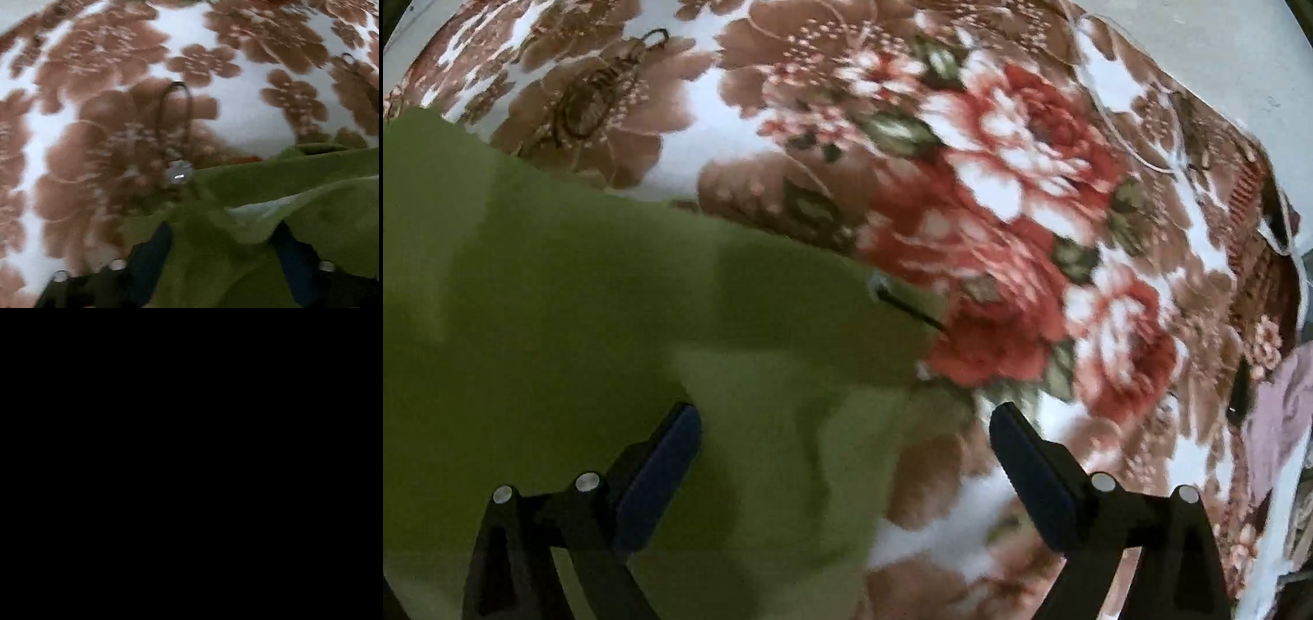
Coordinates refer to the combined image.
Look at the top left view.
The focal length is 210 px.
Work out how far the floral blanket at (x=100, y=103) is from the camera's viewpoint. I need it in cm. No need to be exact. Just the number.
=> 21
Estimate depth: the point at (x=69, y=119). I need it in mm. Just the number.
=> 204
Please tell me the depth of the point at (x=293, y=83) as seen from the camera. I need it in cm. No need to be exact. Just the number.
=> 22
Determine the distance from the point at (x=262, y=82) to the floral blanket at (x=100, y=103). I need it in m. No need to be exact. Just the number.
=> 0.18
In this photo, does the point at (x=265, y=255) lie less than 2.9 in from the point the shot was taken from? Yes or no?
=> no
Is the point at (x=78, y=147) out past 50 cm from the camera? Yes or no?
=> no
